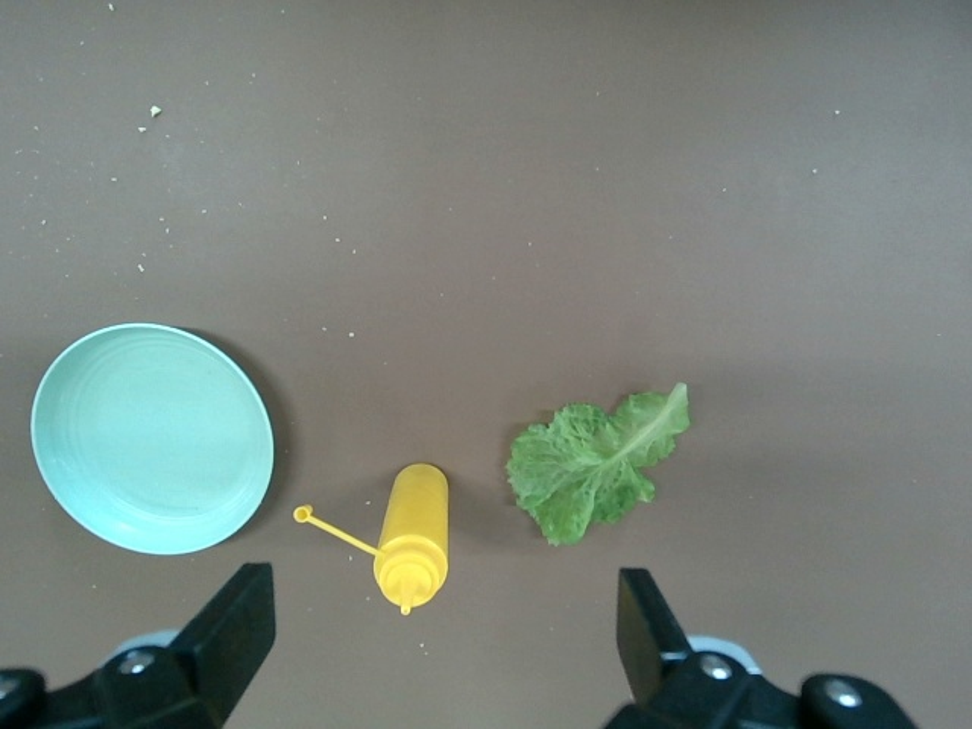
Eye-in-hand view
Suppose a hand passes sideways just in front of the lens, blocking the green lettuce leaf earlier than the yellow squeeze bottle at x=413, y=545. From which side, right or left, did it enter? right
Placing a thin print of this photo face up on a lightbox and looking down, which side would the mint green plate at x=154, y=436 appear on: left or right? left
Which way should the mint green plate at x=154, y=436 slide to get closer to the centre of the photo, left or right? right
If you cut out the yellow squeeze bottle at x=413, y=545 and the green lettuce leaf and pasted them in a row reversing their left-to-right order, which would be leftmost, the green lettuce leaf or the yellow squeeze bottle at x=413, y=545? the green lettuce leaf
